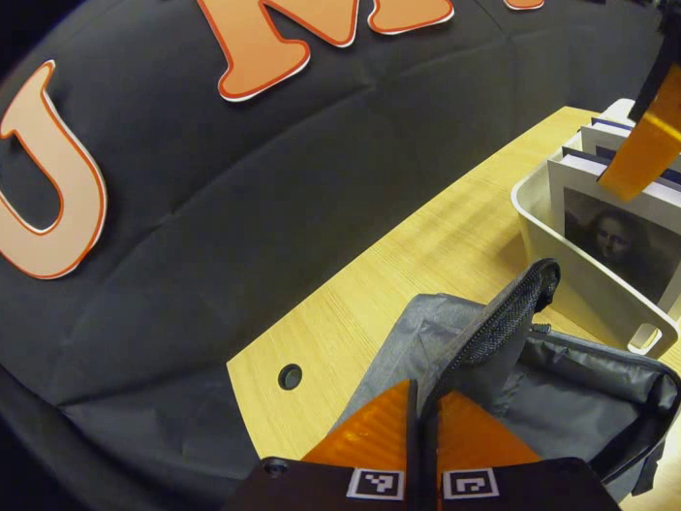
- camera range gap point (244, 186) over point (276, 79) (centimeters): 9
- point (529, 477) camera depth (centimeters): 5
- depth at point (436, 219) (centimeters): 60
